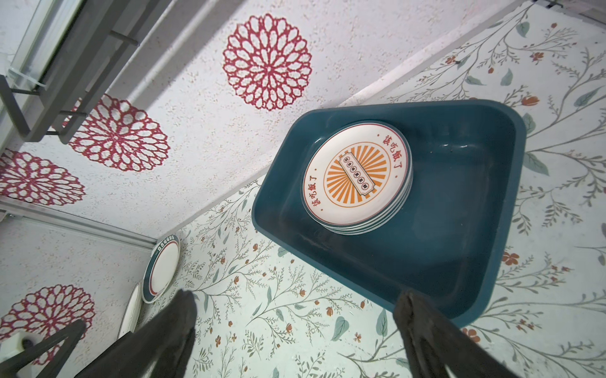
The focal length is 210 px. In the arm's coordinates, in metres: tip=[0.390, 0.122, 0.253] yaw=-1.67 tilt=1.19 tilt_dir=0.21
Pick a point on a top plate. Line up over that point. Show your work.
Top plate: pixel (354, 179)
Going straight down, the gripper lands at: (417, 327)
Error right in the picture ≈ -0.025 m
Error up in the picture ≈ 0.183 m
Picture right, in the arm's axes = (cos(yaw), sin(yaw)) = (cos(-1.67), sin(-1.67)) = (-0.099, -0.995)
Picture up, in the arm's axes = (-sin(yaw), cos(yaw)) = (0.995, -0.099)
Move = error right × picture right + error up × picture up = -0.025 × (-0.099, -0.995) + 0.183 × (0.995, -0.099) = (0.185, 0.007) m
Target = tip + move = (0.390, 0.122) + (0.185, 0.007) = (0.575, 0.129) m
Distance to move = √(0.185² + 0.007²) = 0.185 m
Already lined up (within 0.02 m)? 0.185 ≥ 0.02, so no
